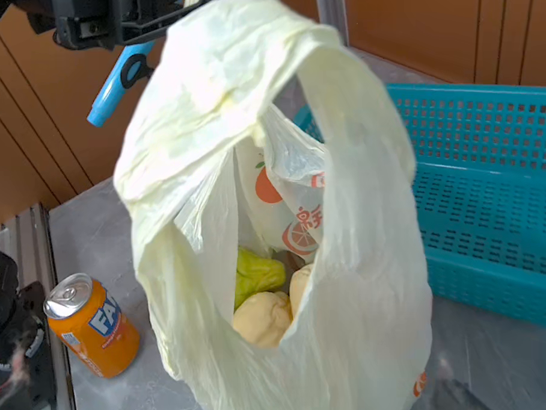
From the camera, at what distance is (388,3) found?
2.516 feet

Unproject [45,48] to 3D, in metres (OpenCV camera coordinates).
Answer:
(-0.394, -0.251, 0.641)

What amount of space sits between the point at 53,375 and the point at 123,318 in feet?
0.431

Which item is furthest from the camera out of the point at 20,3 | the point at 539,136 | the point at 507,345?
the point at 539,136

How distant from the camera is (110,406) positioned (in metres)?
0.459

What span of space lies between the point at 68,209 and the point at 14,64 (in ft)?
0.843

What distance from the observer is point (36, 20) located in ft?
1.021

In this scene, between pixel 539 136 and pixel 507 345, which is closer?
pixel 507 345

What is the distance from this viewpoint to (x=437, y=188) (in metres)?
0.570

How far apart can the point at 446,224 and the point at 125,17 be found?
433 mm

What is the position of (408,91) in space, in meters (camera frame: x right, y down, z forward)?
(0.178, -0.144, 0.558)

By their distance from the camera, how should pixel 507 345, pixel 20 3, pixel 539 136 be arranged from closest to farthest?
pixel 20 3 → pixel 507 345 → pixel 539 136

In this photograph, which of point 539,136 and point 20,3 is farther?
point 539,136

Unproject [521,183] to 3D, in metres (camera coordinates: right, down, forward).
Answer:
(0.307, -0.028, 0.545)

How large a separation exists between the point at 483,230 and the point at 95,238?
56.9 centimetres

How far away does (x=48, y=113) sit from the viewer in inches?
27.28

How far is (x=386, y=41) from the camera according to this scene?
828 mm

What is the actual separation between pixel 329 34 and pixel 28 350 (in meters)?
0.565

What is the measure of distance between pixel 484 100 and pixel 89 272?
0.594 meters

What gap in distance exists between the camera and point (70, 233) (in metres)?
0.684

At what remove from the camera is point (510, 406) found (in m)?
0.391

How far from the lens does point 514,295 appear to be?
1.295ft
